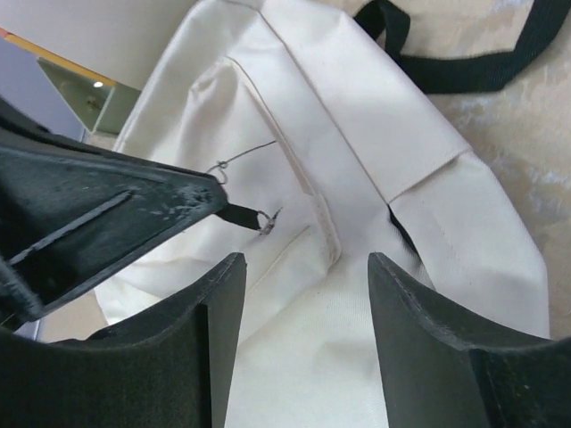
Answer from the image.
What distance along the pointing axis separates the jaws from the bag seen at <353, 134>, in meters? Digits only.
0.100
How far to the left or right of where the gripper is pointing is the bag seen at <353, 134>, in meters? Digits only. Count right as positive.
+0.027
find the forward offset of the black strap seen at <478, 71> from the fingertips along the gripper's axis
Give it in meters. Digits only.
0.148
